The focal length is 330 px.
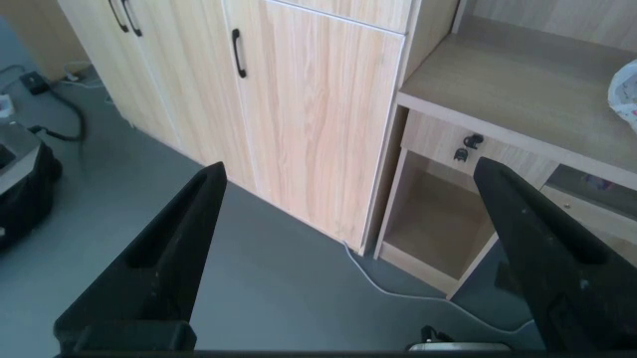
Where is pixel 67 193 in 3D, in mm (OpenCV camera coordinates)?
(-947, 28, 1234)

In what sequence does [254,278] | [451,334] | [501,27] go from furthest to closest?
[254,278] → [451,334] → [501,27]

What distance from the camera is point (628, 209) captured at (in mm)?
544

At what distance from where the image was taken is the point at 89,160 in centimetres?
133.6

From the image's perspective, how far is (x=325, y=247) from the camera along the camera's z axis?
3.583 ft

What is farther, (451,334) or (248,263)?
(248,263)

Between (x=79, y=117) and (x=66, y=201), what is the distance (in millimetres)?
493

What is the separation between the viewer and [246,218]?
1.167m

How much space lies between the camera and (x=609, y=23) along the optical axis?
690mm

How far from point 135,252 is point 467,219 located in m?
1.078

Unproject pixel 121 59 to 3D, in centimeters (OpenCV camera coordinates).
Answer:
(-63.3, -41.5, 105.6)

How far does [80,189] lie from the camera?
124.7 centimetres

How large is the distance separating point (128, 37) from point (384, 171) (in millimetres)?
844

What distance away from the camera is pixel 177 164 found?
51.89 inches

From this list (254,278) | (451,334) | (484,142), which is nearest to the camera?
(484,142)

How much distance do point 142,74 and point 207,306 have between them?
76.8 centimetres

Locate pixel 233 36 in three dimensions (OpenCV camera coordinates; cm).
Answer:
(-18.0, -32.5, 70.4)

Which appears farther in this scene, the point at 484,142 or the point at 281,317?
the point at 281,317

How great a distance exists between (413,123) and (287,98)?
11.78 inches

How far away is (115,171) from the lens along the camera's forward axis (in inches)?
51.10

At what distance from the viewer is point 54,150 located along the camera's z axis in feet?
4.501

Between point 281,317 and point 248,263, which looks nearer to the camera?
point 281,317

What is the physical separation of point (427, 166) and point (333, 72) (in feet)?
1.936
